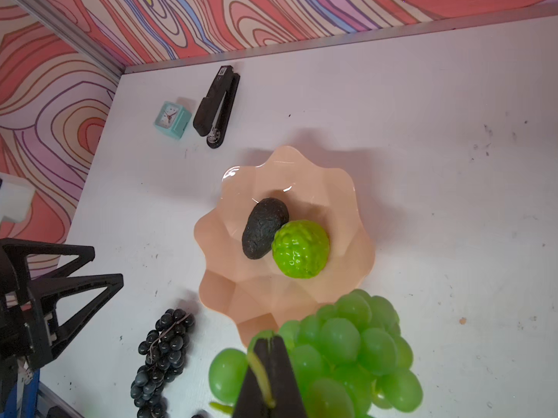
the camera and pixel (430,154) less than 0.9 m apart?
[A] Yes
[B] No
[A] Yes
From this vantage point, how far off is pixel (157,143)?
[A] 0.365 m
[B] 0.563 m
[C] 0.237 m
[B] 0.563 m
